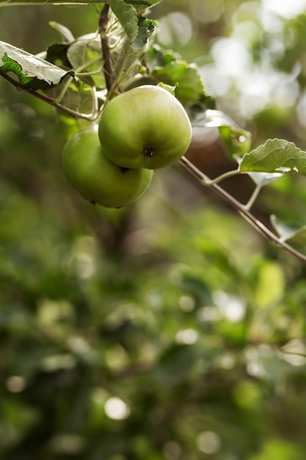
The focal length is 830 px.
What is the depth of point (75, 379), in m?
1.00
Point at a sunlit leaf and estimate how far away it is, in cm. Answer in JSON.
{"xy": [181, 80], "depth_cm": 67.8}
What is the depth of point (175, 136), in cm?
57.8
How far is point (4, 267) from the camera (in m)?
0.98
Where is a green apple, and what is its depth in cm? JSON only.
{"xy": [144, 128], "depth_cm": 57.7}
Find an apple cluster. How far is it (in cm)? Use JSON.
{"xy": [128, 145], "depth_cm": 57.4}
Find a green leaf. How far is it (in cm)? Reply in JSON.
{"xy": [225, 130], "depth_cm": 70.4}
